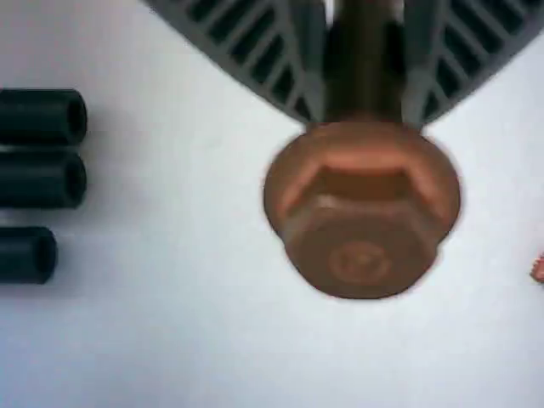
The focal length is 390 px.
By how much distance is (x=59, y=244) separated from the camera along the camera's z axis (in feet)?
0.86

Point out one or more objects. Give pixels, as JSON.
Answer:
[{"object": "bolt", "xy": [361, 212]}]

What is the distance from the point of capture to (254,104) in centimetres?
25.2
